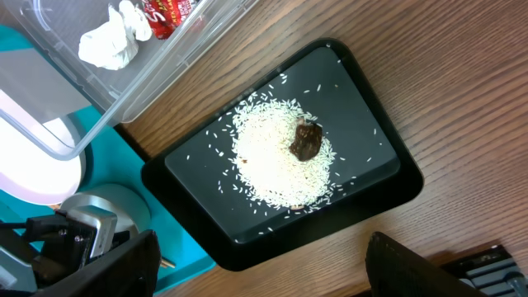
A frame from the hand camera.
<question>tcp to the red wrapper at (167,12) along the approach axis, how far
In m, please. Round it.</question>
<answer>0.21</answer>
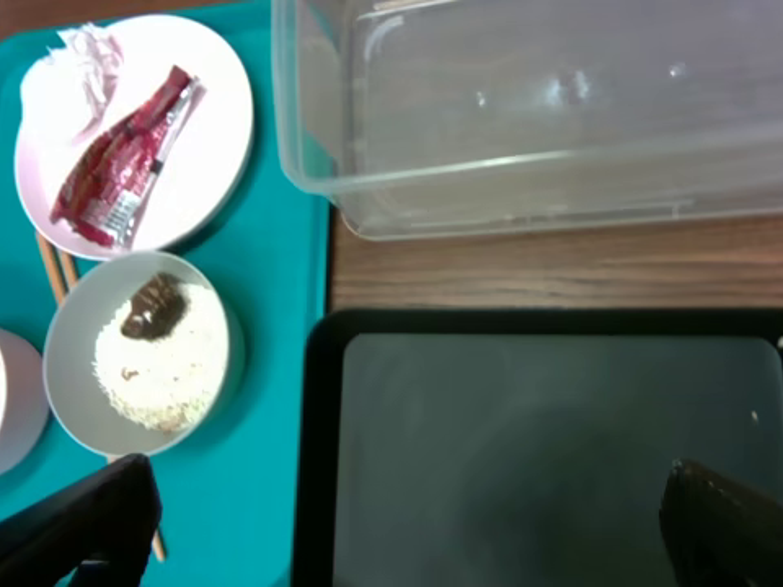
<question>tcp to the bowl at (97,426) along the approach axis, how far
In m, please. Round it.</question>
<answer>0.18</answer>
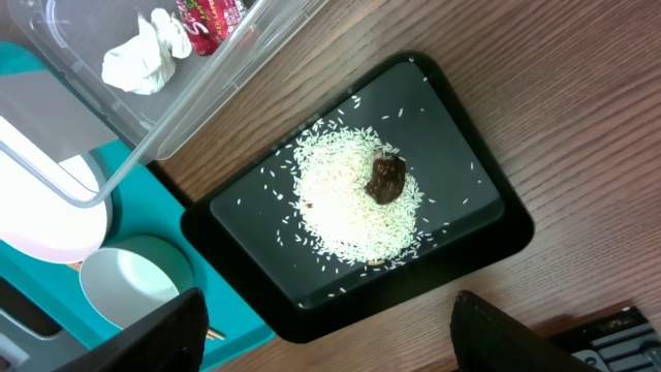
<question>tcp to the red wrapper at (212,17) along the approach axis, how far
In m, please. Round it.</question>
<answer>0.21</answer>
